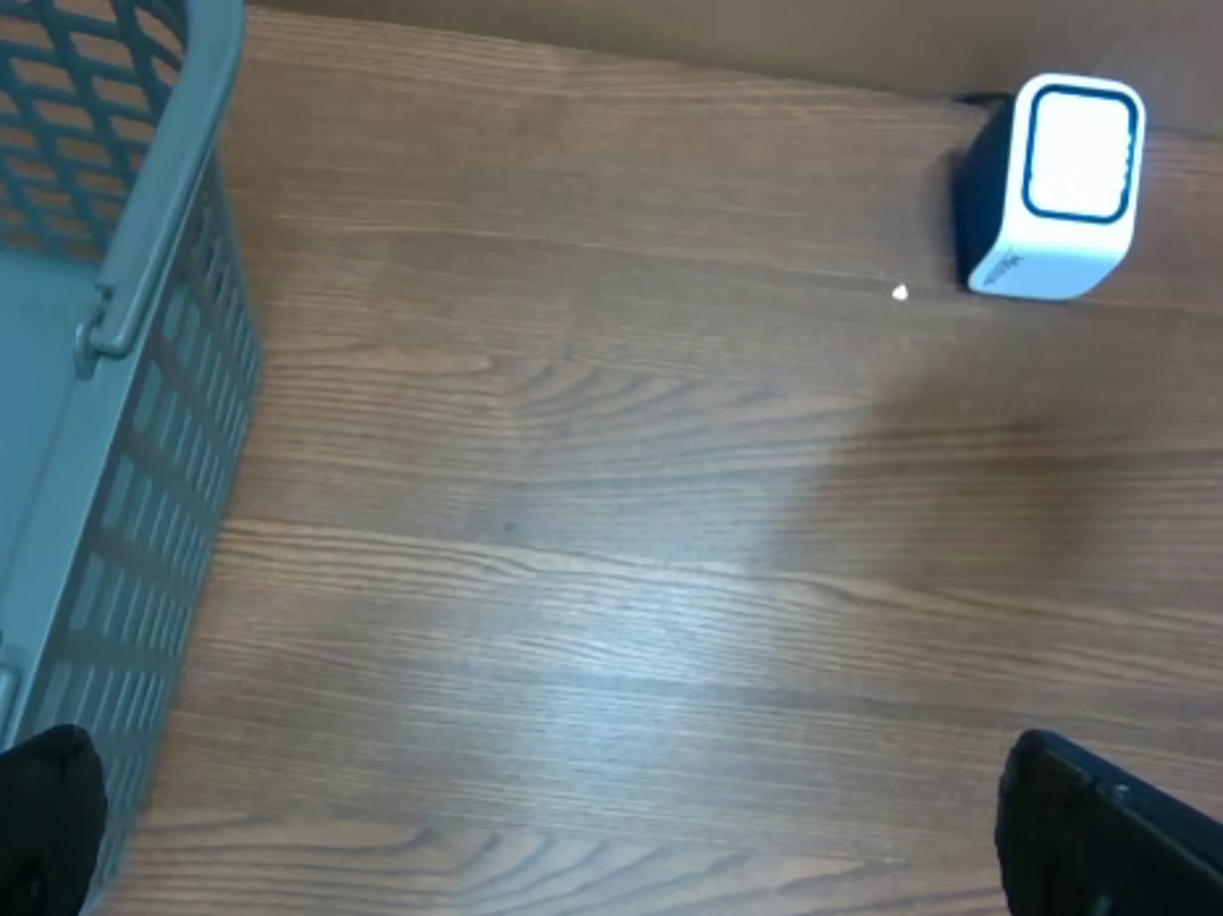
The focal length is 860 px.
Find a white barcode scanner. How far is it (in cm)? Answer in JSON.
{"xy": [1051, 169], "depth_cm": 54.4}
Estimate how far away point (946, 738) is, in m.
0.51
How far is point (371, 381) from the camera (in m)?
0.54
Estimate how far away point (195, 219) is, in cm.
31.8
